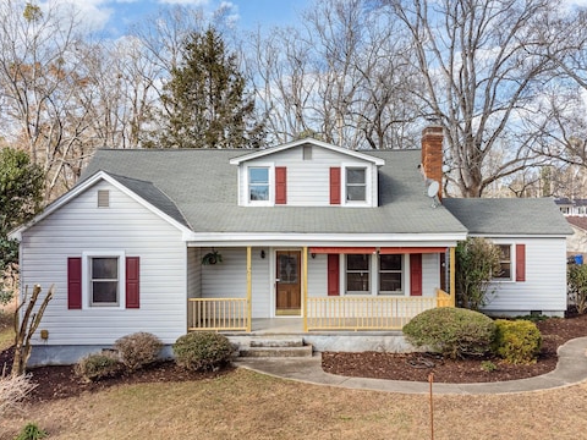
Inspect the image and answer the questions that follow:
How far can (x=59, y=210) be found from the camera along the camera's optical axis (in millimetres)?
10600

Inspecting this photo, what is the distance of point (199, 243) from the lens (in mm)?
11025

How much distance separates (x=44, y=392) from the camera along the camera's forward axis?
29.3 feet

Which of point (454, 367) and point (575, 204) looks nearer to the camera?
point (454, 367)

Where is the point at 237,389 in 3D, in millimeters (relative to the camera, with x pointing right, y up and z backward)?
(-1135, -3518, -8451)

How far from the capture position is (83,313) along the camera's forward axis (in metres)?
10.6

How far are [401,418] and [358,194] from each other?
7509mm

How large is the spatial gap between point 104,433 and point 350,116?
25922 millimetres

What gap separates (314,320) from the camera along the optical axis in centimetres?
1128

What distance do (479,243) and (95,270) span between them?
11.4m

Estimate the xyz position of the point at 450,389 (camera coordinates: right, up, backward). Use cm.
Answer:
(324, -348, -801)

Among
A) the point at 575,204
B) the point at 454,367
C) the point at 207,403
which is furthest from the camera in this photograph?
the point at 575,204

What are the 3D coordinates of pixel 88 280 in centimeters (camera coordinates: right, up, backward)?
(-516, -153, -1061)

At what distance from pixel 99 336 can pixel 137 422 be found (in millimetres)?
4114

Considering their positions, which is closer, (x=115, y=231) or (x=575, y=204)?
(x=115, y=231)

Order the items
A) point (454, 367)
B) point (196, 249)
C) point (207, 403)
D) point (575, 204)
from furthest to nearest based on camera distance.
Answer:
point (575, 204)
point (196, 249)
point (454, 367)
point (207, 403)

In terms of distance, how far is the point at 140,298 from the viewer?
10.6 metres

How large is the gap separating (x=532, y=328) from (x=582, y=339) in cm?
328

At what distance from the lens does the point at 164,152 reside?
16.0 meters

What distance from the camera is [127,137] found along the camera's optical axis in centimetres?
3169

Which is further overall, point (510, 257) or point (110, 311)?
point (510, 257)

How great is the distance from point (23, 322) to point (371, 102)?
23755 mm

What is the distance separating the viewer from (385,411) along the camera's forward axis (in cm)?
710
